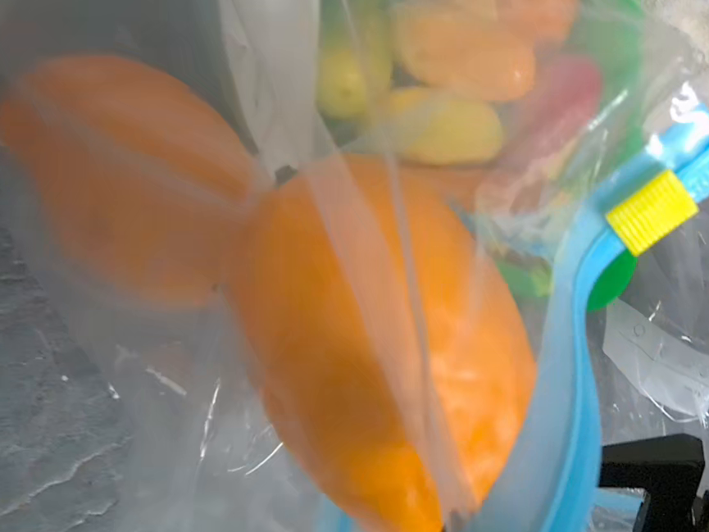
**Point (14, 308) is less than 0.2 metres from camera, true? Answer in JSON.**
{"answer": false}

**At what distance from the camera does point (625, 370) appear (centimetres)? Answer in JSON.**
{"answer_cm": 38.6}

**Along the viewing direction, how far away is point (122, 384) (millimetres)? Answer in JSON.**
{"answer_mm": 319}

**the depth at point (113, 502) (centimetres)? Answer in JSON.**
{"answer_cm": 31.5}

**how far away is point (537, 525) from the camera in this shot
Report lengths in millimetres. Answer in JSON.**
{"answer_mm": 80}

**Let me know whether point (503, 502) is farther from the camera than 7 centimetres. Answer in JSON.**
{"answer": true}

